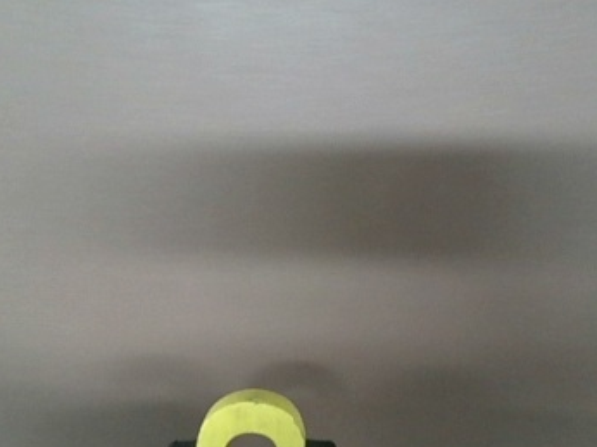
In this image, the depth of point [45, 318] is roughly 19.2 cm.
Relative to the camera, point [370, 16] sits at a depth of 16.6 cm.
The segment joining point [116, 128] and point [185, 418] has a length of 8.6 cm.
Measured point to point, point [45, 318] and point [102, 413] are 3.3 cm apart.
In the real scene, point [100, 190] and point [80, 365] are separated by 5.3 cm, point to point.
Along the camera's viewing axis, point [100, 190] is 18.2 cm out.
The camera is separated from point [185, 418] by 19.5 cm.
